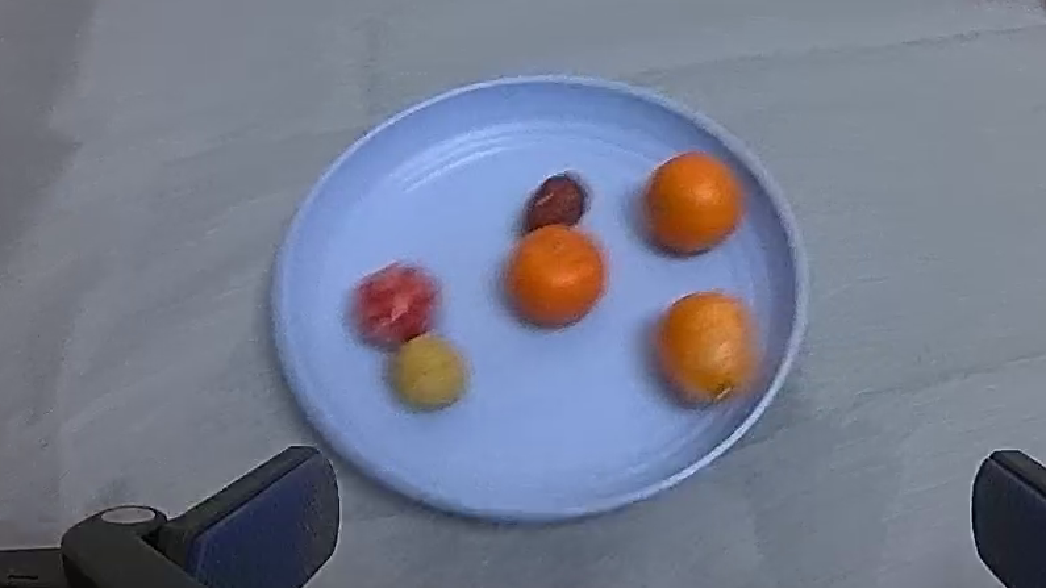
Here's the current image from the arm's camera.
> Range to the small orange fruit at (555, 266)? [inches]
14.0 inches
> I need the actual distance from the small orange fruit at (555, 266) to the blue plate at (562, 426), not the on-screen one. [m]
0.058 metres
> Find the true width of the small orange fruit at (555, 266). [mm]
36 millimetres
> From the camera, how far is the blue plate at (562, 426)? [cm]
34.2 centimetres
